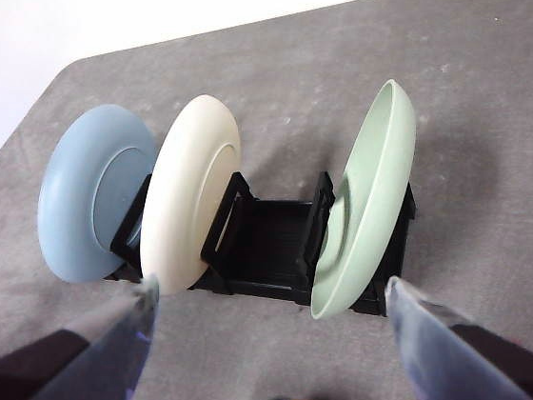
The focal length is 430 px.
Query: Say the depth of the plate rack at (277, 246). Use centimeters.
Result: 47.2
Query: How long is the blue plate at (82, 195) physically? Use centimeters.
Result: 19.0
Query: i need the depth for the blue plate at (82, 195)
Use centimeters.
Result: 41.8
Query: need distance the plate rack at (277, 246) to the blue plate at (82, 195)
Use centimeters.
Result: 20.5
